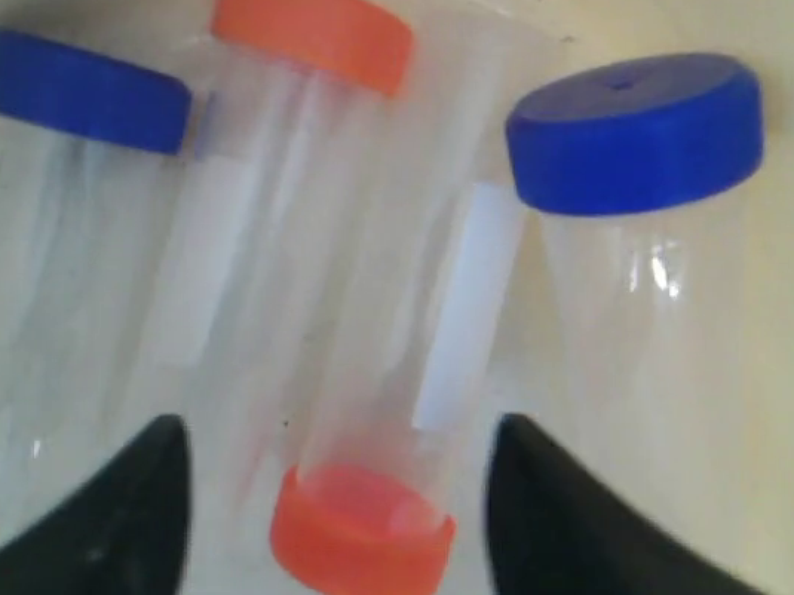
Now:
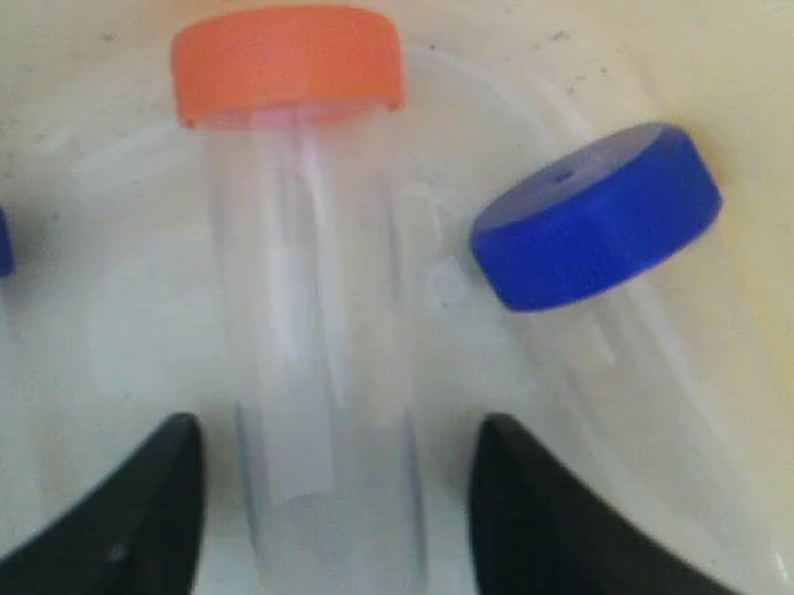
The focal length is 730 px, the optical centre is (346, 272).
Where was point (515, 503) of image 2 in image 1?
on the gripper
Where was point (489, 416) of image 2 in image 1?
on the gripper
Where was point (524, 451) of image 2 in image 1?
on the gripper
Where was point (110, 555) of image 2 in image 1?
on the gripper
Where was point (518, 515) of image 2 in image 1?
on the gripper
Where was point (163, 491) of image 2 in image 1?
on the gripper
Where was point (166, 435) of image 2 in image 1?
on the gripper
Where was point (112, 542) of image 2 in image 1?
on the gripper
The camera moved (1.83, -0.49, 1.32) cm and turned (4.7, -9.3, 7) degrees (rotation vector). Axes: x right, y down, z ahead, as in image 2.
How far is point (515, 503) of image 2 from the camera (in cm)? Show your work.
In image 1: it moves with the camera, so can't triangulate
Depth by eye: about 9.7 cm
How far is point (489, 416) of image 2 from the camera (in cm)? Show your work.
In image 1: it moves with the camera, so can't triangulate
Depth by eye: about 11.8 cm
